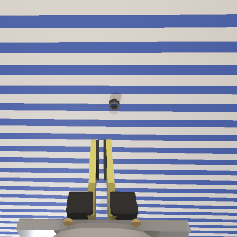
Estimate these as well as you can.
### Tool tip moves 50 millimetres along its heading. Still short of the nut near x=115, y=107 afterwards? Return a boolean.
true

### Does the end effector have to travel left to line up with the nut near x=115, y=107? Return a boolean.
false

